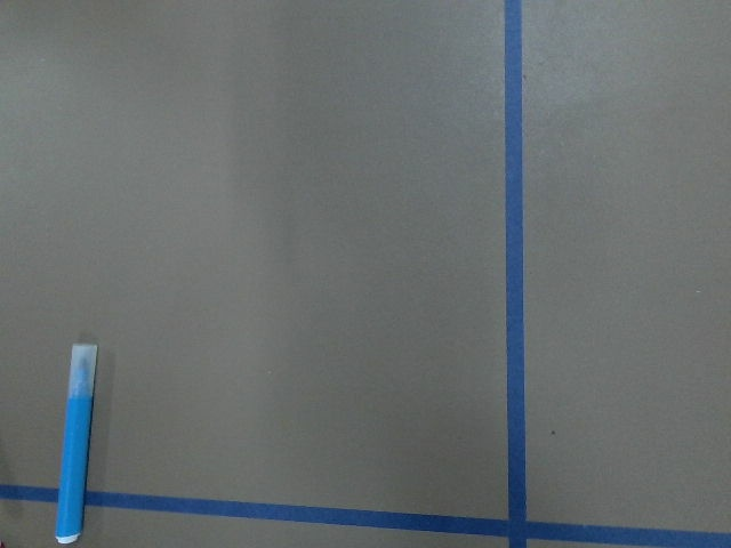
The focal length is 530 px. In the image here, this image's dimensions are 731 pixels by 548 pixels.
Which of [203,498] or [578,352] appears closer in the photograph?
[578,352]

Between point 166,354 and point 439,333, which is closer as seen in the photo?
point 439,333

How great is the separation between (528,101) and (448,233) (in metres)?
0.10

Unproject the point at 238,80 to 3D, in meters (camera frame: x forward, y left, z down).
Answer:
(0.360, 0.087, -0.131)

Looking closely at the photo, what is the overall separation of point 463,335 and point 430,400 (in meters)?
0.04

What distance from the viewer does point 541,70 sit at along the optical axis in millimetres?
323

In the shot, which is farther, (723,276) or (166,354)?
(166,354)

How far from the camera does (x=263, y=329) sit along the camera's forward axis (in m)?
0.35

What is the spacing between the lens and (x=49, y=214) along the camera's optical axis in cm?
38.1

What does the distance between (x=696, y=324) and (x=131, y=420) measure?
0.36 m

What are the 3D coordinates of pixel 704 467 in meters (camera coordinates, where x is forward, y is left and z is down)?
(0.294, -0.189, 0.109)

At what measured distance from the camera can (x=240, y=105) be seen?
0.36 m

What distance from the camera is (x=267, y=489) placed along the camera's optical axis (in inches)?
13.36

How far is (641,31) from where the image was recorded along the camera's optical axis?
0.31 m

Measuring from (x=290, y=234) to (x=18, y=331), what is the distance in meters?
0.21

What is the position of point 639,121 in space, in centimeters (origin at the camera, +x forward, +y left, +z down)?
(31.1, -16.1, -8.9)

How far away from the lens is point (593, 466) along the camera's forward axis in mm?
304

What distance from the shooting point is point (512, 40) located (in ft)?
1.07

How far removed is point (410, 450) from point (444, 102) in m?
0.22

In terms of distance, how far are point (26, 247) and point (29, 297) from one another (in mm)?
37

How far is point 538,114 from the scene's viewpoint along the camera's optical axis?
322mm
